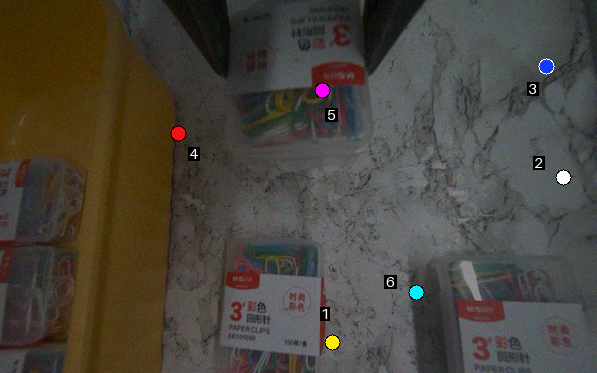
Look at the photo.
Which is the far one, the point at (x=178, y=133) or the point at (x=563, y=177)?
The point at (x=178, y=133)
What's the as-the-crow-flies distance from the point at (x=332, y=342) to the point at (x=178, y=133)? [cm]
16.5 cm
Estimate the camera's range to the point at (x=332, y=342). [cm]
13.4 cm
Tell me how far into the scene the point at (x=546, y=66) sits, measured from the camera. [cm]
15.4 cm
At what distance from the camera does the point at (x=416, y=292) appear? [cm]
13.5 cm
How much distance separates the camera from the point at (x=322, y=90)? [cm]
8.6 cm
